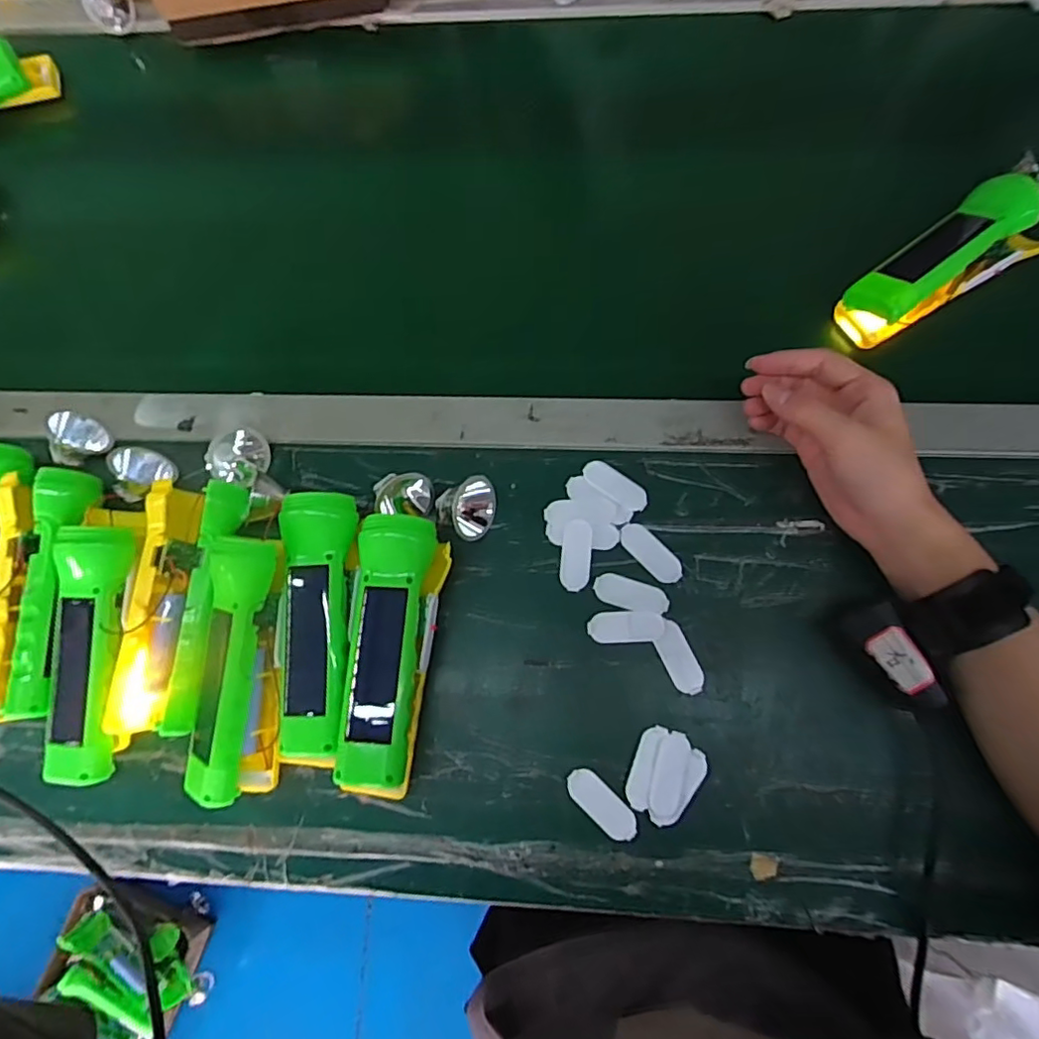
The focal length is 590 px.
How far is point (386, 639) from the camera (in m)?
0.361
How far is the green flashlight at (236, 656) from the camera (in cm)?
37.5
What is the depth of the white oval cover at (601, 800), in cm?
37.4
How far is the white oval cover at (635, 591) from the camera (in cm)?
40.3
